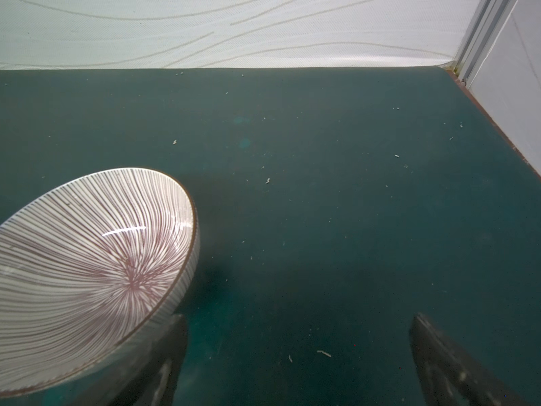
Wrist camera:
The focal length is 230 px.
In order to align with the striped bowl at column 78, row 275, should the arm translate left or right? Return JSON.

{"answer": "left"}

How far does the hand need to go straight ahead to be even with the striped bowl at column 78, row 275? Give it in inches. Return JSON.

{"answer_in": 1.8}

